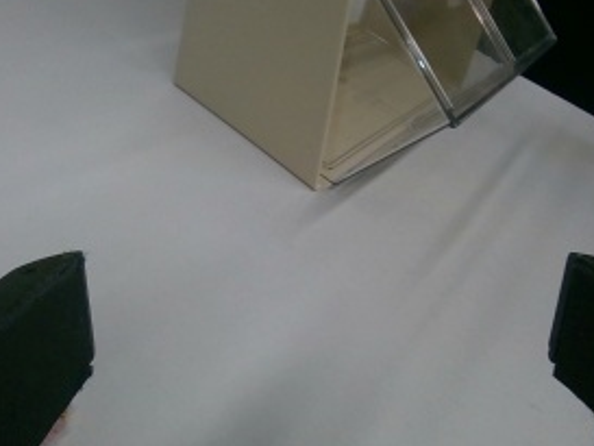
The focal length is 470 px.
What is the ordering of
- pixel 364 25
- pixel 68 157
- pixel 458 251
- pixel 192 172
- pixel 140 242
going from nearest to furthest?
1. pixel 140 242
2. pixel 68 157
3. pixel 192 172
4. pixel 458 251
5. pixel 364 25

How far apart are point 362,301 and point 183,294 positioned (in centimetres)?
9.2

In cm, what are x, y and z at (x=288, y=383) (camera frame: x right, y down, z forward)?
(-0.4, 6.9, 19.9)

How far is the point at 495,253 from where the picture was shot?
312mm

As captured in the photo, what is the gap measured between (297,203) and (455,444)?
0.149 meters

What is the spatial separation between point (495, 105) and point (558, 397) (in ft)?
1.066

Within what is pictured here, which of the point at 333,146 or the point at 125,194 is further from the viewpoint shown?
the point at 333,146

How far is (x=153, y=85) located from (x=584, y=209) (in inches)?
13.69

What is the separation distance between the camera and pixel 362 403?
0.205 m

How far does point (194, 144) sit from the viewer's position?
28.8 centimetres

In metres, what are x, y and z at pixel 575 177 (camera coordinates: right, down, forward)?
(0.247, -0.040, 0.428)

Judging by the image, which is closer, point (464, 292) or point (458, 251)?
point (464, 292)

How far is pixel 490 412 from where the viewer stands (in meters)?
0.223

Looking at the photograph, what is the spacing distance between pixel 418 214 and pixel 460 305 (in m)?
0.071

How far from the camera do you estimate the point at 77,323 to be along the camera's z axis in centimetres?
8.0

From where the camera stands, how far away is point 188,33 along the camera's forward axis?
0.985 feet

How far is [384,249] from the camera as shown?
0.916 ft

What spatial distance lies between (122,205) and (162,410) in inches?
4.22

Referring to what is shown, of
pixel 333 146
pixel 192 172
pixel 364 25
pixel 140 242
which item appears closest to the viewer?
pixel 140 242

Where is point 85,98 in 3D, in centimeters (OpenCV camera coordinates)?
(-12.8, -7.5, 28.3)

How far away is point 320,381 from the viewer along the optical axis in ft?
0.673

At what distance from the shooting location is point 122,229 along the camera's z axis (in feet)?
0.740

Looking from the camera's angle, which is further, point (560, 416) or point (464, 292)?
point (464, 292)
